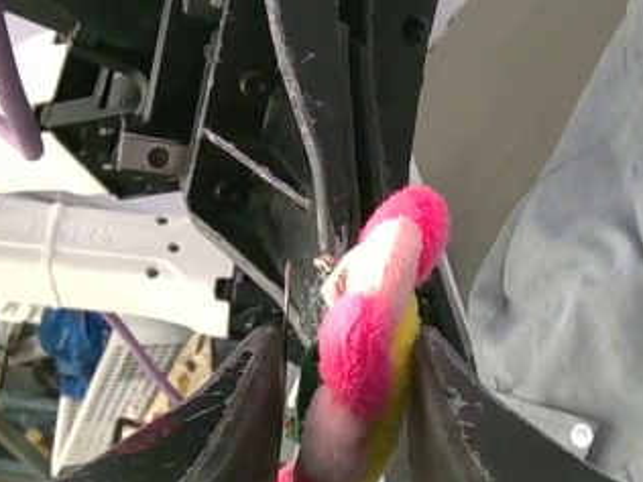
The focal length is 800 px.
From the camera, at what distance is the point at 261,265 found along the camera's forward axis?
7.55 inches

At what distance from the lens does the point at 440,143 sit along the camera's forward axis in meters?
0.618

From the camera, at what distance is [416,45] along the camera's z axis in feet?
0.631

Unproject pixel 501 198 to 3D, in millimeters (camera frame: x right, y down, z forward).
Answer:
(120, -28, 525)

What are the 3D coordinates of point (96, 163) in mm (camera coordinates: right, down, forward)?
(-96, -33, 347)

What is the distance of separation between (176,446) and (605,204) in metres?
0.374

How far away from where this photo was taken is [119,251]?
47.1 cm

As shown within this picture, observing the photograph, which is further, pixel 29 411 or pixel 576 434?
pixel 29 411

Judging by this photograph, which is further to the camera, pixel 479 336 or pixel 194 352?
pixel 194 352

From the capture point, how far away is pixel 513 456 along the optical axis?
3.41 inches

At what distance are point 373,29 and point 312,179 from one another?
4.1cm

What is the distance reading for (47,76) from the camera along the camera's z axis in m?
0.345

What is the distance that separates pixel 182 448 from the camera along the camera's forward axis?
90 mm

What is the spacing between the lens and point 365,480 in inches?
4.77

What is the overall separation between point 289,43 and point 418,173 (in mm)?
464

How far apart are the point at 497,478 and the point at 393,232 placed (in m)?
0.052

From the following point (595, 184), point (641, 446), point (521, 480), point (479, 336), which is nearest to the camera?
point (521, 480)

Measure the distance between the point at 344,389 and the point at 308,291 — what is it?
2.13 inches

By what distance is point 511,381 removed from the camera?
43.9 centimetres

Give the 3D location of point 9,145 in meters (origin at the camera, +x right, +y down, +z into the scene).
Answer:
(-0.135, -0.041, 0.351)

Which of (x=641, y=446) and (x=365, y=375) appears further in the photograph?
(x=641, y=446)

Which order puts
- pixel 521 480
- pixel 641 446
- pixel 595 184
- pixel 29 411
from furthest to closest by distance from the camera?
pixel 29 411
pixel 595 184
pixel 641 446
pixel 521 480

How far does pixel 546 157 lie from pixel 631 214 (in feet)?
0.337
